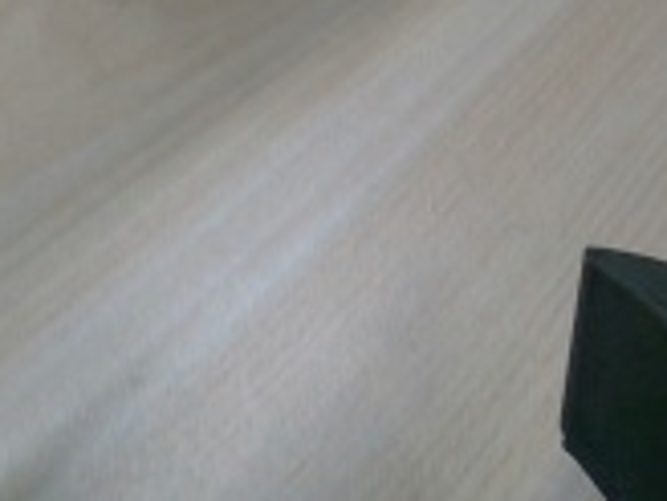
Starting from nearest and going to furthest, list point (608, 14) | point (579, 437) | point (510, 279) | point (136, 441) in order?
point (579, 437) < point (136, 441) < point (510, 279) < point (608, 14)

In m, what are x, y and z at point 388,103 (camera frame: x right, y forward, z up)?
(0.010, 0.169, 0.028)

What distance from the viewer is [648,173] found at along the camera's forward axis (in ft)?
0.56

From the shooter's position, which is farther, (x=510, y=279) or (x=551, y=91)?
(x=551, y=91)

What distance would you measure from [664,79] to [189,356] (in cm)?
11.3

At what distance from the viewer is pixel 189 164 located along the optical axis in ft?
0.50

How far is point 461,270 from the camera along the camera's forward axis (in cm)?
15.1

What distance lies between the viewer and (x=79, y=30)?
16.8cm

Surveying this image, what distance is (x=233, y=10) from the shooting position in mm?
178

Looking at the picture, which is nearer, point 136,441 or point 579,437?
point 579,437

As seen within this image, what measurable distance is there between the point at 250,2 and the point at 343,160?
4.4 cm

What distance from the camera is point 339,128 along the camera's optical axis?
16.4 cm

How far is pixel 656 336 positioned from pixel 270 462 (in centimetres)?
5.9

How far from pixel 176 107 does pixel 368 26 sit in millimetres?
45

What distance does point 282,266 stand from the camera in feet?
0.48

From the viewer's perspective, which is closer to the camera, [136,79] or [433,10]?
[136,79]

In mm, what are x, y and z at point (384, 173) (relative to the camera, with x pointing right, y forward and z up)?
(8, 160, 14)

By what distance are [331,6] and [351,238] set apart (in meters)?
0.06

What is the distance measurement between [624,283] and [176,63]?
102 millimetres

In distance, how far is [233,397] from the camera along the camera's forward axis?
131mm

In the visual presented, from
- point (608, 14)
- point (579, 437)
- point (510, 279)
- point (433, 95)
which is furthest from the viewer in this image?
point (608, 14)

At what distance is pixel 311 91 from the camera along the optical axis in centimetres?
16.8

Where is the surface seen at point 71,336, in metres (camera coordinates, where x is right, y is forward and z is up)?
(-0.040, 0.131, -0.013)
